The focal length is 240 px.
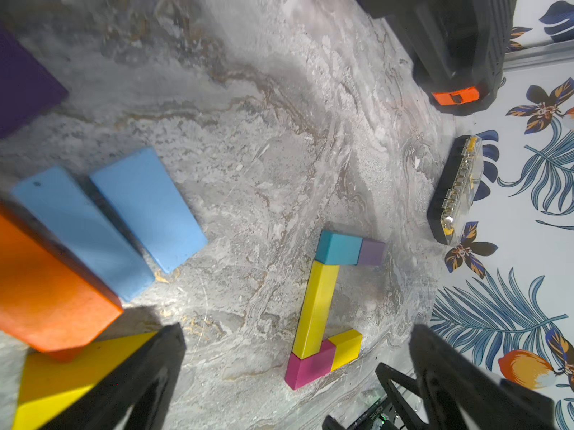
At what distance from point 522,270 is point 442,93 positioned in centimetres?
47.8

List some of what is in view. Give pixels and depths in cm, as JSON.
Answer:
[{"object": "light blue block", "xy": [147, 208], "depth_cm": 12.5}, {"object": "orange block", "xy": [28, 275], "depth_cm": 10.7}]

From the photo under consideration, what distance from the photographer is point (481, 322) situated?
0.58m

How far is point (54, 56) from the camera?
0.10m

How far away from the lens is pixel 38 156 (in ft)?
0.35

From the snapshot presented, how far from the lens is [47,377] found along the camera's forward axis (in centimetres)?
11.5

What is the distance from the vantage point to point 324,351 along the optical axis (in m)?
0.26

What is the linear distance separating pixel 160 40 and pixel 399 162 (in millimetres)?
307

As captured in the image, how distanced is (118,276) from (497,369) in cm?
76.9

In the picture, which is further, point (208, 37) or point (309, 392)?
point (309, 392)

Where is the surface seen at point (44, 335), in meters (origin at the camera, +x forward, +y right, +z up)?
(0.116, -0.109, -0.051)

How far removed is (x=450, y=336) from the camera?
0.62 m

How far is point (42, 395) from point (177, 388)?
80 millimetres

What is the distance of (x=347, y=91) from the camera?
8.99 inches

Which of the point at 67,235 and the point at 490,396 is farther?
the point at 67,235

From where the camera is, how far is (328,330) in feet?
0.94

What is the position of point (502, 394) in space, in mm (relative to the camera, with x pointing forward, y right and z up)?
(61, 55, -43)

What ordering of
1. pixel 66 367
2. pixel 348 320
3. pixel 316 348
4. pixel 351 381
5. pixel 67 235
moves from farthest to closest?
pixel 351 381, pixel 348 320, pixel 316 348, pixel 66 367, pixel 67 235
